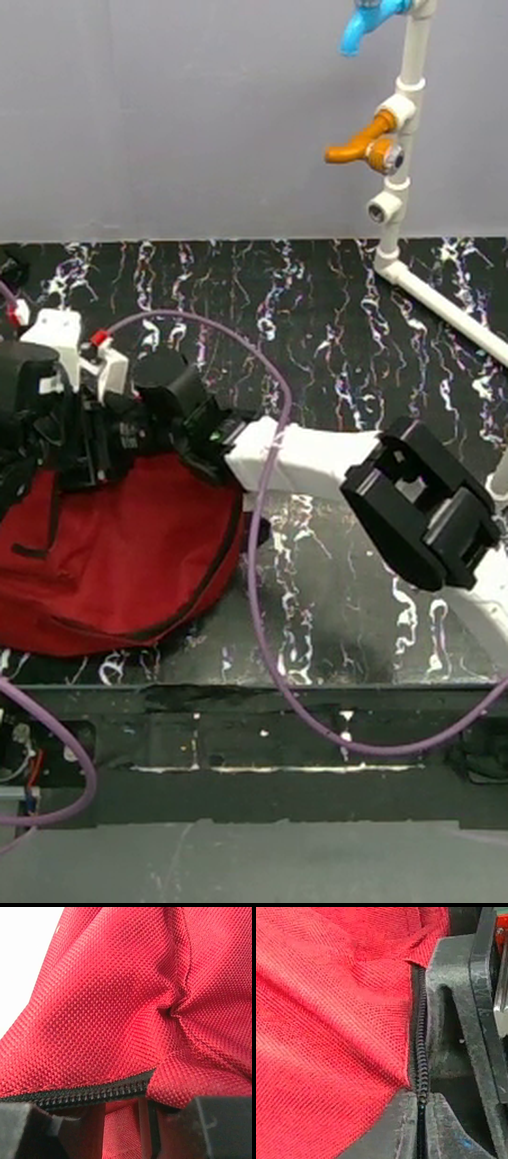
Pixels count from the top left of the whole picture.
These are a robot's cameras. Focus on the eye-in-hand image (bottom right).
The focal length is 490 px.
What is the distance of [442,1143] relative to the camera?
98 mm

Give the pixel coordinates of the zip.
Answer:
(419, 1051)

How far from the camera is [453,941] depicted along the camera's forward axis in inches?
5.41

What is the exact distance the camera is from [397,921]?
23.1 centimetres

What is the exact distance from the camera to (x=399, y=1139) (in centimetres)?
10.1

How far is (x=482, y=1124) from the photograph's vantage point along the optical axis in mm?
157

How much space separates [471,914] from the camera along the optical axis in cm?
16.3

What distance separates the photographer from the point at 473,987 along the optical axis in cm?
12.3

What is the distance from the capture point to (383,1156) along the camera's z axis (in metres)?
0.092
